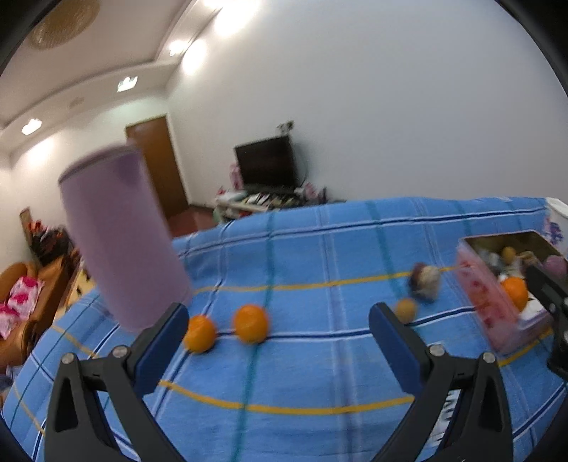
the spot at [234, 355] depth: 7.4 inches
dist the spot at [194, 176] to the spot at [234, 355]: 154.3 inches
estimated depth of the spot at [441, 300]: 7.3 inches
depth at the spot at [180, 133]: 131.2 inches
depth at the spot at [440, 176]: 37.2 inches
